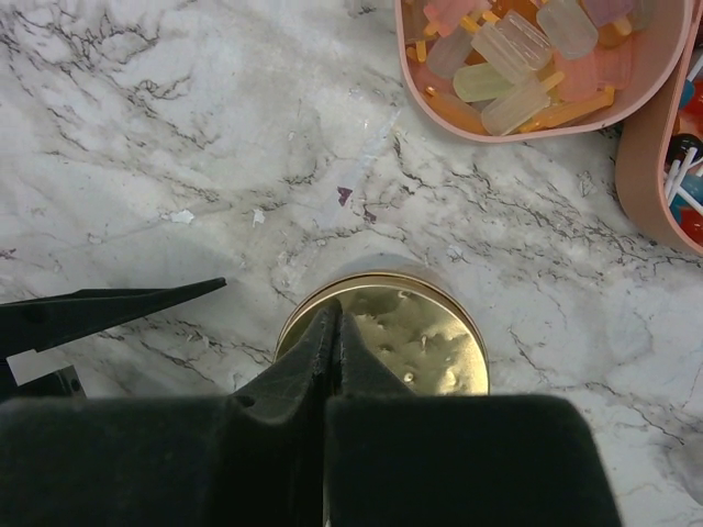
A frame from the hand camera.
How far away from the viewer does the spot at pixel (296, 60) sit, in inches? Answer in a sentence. Seen from the camera, the spot at pixel (296, 60) lies at a depth of 8.2 in.
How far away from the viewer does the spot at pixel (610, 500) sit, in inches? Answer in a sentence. Seen from the camera, the spot at pixel (610, 500) lies at a depth of 1.2 in.
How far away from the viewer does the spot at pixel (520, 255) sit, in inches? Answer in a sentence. Seen from the camera, the spot at pixel (520, 255) lies at a depth of 8.4 in.
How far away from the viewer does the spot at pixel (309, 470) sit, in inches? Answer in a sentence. Seen from the camera, the spot at pixel (309, 470) lies at a depth of 2.4 in.
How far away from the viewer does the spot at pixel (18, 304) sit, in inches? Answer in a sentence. Seen from the camera, the spot at pixel (18, 304) lies at a depth of 6.2 in.
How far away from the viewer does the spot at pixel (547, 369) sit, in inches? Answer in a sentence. Seen from the camera, the spot at pixel (547, 369) lies at a depth of 8.7 in.
